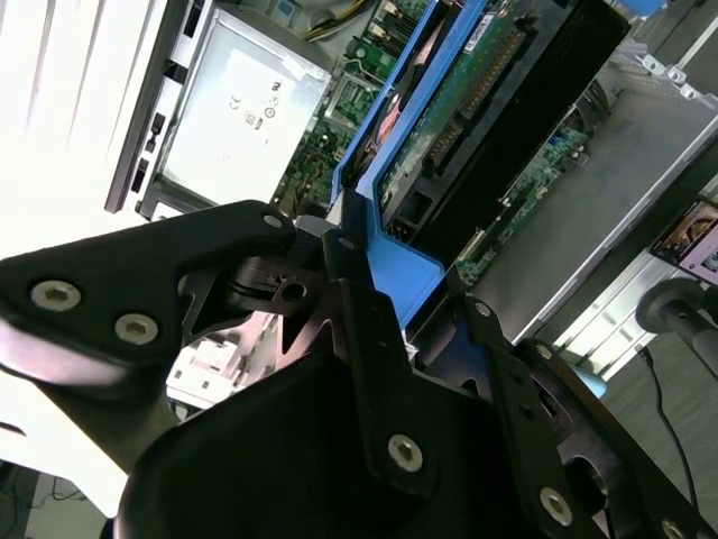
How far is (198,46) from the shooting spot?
0.27 metres

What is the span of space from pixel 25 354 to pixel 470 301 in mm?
104

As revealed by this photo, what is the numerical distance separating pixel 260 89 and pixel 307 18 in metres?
0.16

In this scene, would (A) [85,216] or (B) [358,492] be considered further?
(A) [85,216]

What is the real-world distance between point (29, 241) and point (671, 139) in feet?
2.12

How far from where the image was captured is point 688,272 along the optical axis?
525 mm

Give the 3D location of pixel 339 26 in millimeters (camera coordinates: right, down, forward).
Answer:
(-16, -209, 385)

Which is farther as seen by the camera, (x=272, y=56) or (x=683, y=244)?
(x=683, y=244)

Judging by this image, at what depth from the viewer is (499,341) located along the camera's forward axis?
0.375ft

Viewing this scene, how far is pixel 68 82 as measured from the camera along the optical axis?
427 mm

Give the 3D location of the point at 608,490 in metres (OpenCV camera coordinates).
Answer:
(0.052, 0.046, 0.090)

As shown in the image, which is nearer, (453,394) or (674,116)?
(453,394)

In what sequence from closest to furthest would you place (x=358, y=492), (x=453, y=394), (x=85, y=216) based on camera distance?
(x=358, y=492) < (x=453, y=394) < (x=85, y=216)

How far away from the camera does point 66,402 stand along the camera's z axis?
63 mm

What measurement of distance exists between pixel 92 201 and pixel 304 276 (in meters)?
0.48

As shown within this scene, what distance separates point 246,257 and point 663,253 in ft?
1.84

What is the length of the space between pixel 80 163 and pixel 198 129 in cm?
25.1

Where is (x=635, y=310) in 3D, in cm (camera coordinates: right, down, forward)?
(35.8, 5.6, 56.7)

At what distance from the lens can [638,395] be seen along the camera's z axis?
182.8 cm

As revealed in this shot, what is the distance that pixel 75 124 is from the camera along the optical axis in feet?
1.47

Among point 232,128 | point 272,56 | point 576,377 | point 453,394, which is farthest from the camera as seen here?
point 232,128

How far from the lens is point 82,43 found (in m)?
0.41

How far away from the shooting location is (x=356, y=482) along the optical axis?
0.06m
